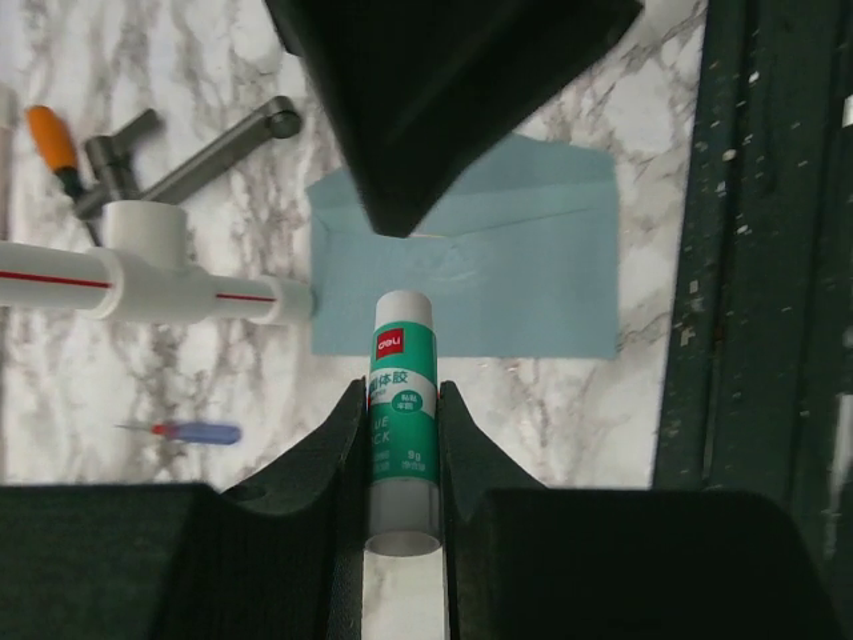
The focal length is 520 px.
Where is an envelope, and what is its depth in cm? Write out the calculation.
Location: (513, 256)
Endpoints: (311, 246), (617, 246)
Apparent size = 617 − 311 = 306 px
Actual size ≈ 22.0 cm
Distance = focal length × actual size ÷ apparent size = 520 × 22.0 ÷ 306 = 37.4 cm
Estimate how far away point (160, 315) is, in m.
0.263
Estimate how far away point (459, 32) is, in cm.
9.6
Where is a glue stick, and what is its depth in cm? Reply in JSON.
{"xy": [404, 523], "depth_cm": 11.2}
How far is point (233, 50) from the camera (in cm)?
42.8
